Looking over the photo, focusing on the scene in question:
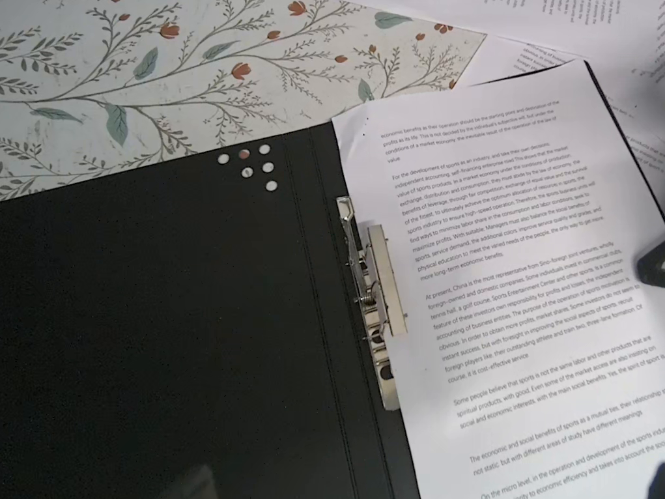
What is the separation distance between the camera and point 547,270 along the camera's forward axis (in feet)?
0.91

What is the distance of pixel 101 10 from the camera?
0.42 m

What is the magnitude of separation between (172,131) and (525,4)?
0.31 meters

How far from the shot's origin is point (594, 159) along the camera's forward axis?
0.30 m

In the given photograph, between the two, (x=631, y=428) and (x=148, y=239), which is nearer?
(x=631, y=428)

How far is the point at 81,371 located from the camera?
1.032 ft

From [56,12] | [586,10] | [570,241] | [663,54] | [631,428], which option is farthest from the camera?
[56,12]

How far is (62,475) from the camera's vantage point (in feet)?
0.97

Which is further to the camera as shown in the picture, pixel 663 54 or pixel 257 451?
pixel 663 54

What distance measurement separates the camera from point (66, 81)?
0.40m

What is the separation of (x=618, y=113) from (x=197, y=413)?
1.185 ft

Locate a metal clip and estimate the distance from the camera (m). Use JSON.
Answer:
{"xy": [380, 308], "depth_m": 0.280}

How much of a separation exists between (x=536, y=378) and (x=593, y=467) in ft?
0.18

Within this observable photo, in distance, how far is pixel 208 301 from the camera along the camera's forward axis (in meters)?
0.31

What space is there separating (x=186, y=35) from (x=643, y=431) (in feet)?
1.45

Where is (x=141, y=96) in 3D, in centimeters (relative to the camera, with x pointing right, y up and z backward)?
(-14.3, 11.3, -38.4)

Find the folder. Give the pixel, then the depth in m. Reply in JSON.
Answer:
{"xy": [109, 355], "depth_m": 0.315}

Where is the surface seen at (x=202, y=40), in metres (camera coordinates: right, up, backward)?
(-0.102, 0.163, -0.394)

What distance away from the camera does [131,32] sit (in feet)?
1.34
